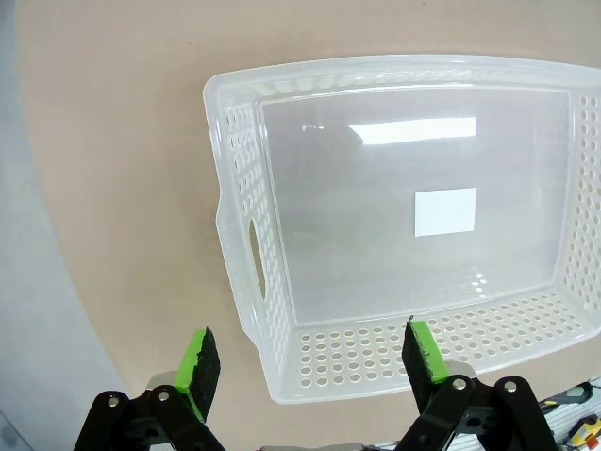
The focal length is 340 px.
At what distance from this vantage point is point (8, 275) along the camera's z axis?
0.528 m

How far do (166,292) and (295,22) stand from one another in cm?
23.5

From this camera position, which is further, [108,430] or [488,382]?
[488,382]

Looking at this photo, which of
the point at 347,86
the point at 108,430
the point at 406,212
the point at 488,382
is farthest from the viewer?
the point at 488,382

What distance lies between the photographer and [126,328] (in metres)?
0.293

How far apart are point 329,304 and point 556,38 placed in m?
0.296

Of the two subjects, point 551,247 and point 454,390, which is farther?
point 551,247

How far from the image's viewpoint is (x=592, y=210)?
0.211 metres

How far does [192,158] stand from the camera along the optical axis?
0.235 metres

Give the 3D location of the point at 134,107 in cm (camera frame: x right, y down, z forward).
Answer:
(-12.1, -8.7, 22.1)

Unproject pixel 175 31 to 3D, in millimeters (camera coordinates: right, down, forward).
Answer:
(-86, -135, 201)

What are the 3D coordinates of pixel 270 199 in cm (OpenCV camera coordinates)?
(-2.1, -1.8, 24.1)

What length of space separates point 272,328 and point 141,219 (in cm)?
13.4

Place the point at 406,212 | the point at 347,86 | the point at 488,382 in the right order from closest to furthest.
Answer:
the point at 347,86 → the point at 406,212 → the point at 488,382

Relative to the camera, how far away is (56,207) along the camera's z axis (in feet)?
0.818

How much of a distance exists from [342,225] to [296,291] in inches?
2.61

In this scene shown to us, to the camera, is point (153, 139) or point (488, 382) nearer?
point (153, 139)

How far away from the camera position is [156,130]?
0.748 ft

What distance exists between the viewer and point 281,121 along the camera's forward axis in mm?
224

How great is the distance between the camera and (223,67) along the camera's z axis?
21.2 centimetres

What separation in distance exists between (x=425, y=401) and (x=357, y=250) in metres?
0.160

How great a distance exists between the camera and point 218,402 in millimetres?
322

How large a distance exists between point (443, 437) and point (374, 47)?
8.67 inches
